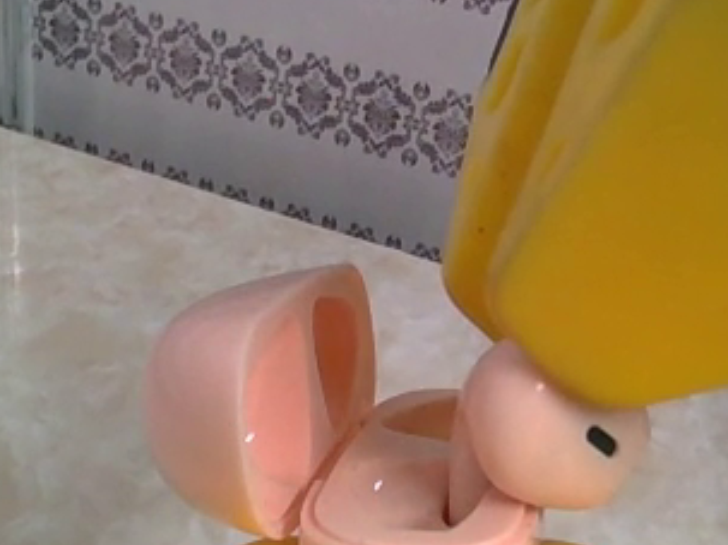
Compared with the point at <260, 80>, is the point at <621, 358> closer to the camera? yes
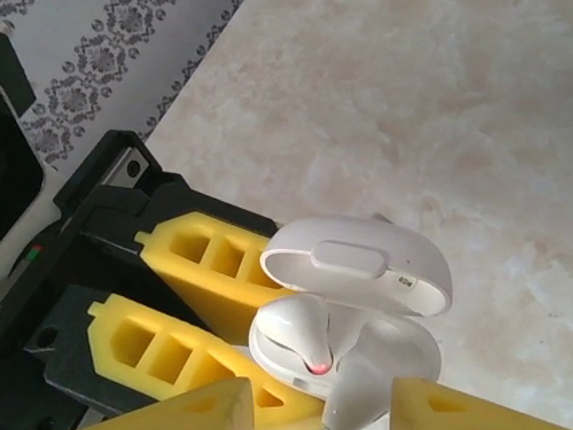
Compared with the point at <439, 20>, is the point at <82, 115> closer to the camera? no
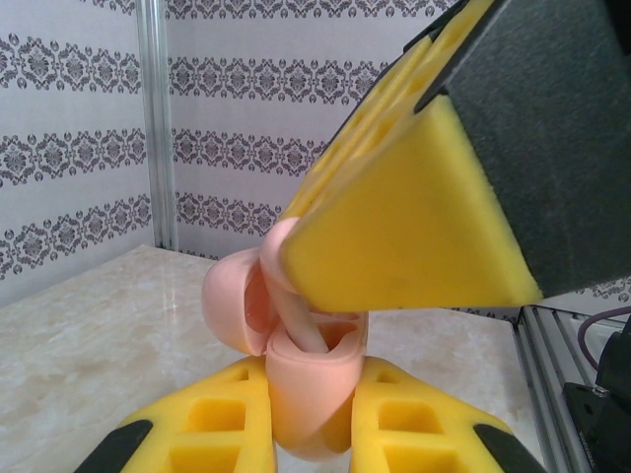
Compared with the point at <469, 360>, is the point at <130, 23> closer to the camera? no
